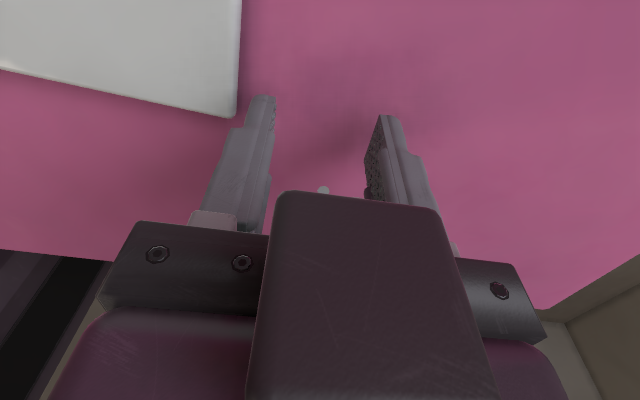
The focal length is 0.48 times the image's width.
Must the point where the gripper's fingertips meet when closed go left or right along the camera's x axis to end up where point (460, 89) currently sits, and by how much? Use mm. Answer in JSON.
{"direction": "right", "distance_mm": 66}

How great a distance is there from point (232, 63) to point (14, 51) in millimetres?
95

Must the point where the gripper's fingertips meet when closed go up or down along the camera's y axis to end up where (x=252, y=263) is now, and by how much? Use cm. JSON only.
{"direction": "down", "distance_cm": 4.8}

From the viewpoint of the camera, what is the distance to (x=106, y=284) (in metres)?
0.06

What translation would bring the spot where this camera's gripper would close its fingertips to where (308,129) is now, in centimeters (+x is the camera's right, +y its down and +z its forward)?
(-0.8, -0.4, 1.7)

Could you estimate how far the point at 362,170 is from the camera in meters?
0.19

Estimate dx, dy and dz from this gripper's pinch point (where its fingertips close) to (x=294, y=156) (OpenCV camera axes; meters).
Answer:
(-0.017, 0.009, 0.031)

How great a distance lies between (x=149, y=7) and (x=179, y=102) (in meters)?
0.04

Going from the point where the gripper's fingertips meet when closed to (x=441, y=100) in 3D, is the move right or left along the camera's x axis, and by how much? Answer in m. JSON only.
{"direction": "right", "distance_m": 0.059}

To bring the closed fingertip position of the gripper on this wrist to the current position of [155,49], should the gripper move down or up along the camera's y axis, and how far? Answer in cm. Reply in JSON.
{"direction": "up", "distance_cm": 3.0}

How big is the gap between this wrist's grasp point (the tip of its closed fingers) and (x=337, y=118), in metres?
0.02

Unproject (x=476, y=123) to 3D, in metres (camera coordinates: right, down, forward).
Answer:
(0.082, -0.040, 0.165)

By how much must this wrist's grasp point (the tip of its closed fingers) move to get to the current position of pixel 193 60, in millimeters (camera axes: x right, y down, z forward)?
(-57, -27, -17)

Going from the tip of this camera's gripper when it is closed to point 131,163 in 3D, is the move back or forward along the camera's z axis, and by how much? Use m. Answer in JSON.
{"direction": "forward", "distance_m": 0.039}

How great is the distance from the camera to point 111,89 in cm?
14.9

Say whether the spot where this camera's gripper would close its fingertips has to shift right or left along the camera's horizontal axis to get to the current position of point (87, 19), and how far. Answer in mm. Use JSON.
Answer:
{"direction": "left", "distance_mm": 95}

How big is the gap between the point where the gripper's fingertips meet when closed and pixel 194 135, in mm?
75

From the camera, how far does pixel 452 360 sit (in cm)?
4.0

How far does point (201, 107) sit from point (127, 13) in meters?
0.04

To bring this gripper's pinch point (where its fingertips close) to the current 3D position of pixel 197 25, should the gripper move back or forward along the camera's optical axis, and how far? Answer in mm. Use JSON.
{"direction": "back", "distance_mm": 27}
